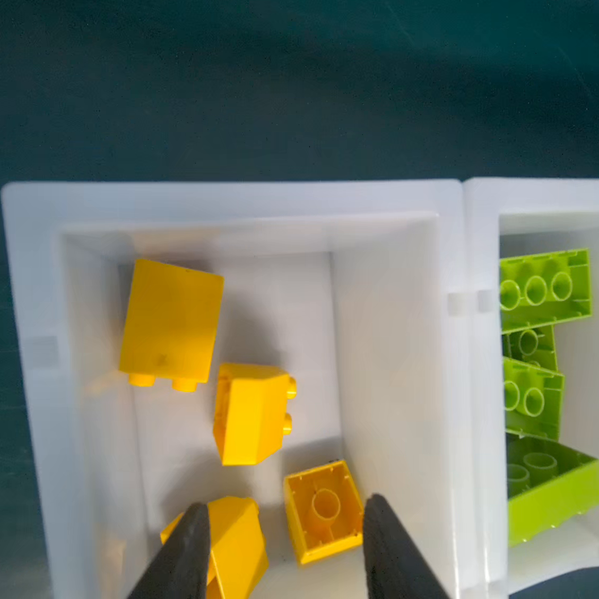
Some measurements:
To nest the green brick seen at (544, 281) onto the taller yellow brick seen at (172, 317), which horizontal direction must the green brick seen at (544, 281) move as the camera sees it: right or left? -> Left
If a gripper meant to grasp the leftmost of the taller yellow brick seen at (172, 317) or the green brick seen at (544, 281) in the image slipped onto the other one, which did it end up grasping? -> The green brick
